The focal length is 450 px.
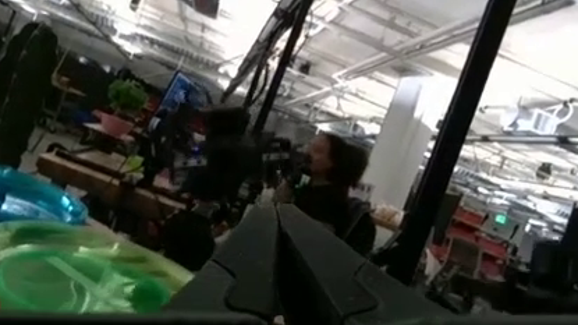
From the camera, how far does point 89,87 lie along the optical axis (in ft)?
15.455

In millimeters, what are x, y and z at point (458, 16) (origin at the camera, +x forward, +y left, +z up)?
(3778, -1367, 1191)

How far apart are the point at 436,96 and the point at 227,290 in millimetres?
5138

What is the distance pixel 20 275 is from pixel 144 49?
4950 millimetres

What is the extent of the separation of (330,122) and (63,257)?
5.072 meters

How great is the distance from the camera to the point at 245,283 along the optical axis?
0.066 m

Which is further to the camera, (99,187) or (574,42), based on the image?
(574,42)

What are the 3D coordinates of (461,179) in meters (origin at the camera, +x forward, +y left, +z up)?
(5.359, -1.936, -0.185)

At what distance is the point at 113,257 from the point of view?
32.9cm

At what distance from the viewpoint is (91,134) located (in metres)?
2.025

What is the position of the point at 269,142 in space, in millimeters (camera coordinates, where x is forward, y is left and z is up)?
(676, 31, 29)

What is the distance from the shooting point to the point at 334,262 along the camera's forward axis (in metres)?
0.075

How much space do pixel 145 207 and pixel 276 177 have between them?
111.8 cm

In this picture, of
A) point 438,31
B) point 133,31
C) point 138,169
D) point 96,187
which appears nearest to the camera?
point 96,187

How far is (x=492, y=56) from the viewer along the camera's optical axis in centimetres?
78.7

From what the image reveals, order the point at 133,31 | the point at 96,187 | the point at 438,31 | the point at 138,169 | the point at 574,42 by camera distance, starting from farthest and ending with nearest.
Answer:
1. the point at 133,31
2. the point at 438,31
3. the point at 574,42
4. the point at 138,169
5. the point at 96,187

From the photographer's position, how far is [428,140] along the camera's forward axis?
487.8 centimetres

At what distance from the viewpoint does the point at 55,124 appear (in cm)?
464.9

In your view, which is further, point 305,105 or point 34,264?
point 305,105

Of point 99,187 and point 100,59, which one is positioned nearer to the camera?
point 99,187

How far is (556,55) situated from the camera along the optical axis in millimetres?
3745

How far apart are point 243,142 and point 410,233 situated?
0.383 meters

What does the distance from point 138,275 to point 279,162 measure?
1.199 ft
